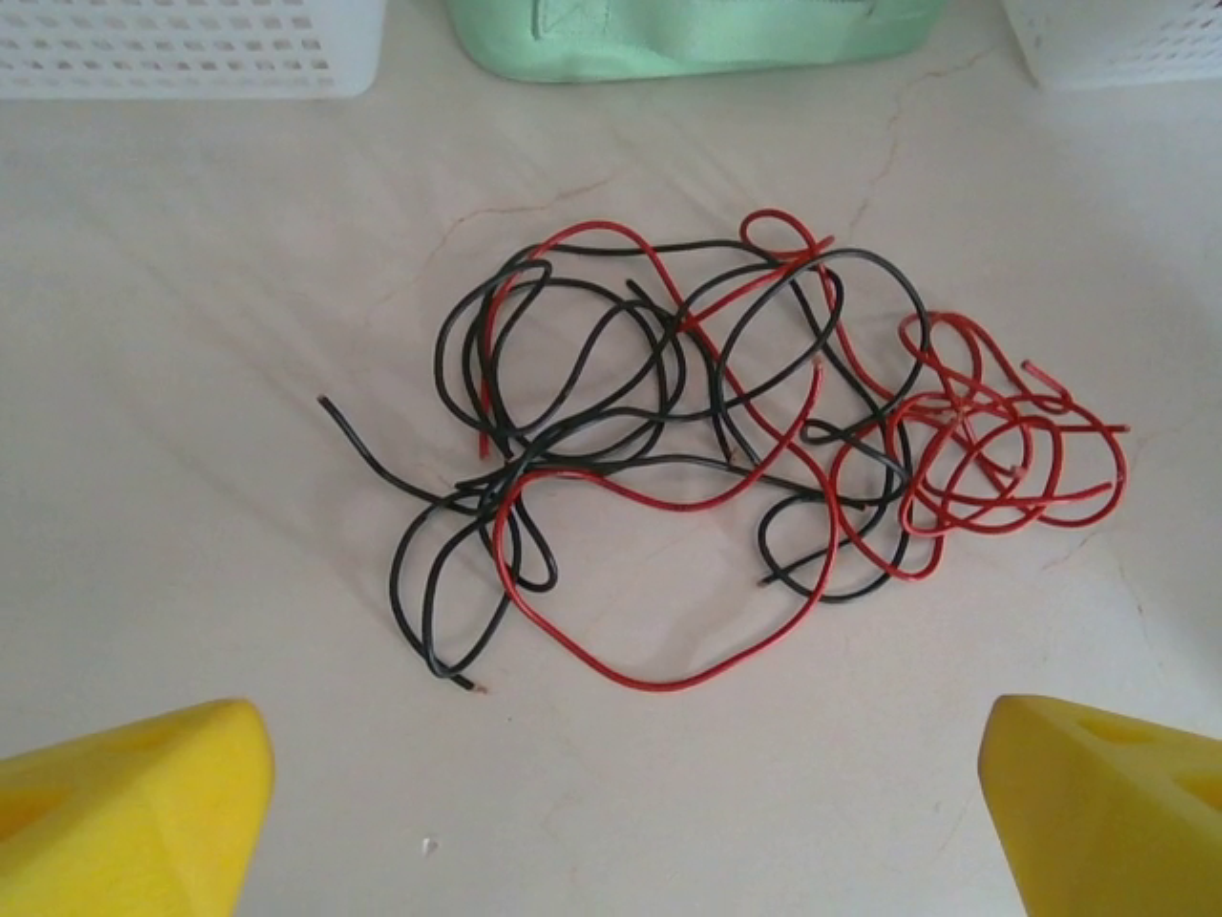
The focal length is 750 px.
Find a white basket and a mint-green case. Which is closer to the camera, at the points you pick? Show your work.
White basket: at (65, 48), depth ≈ 27.3 cm
Mint-green case: at (527, 39), depth ≈ 32.6 cm
Compare the depths: 27.3 < 32.6
Closer: white basket
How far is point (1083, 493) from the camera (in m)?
0.271
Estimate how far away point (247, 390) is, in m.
0.294
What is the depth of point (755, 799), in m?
0.273
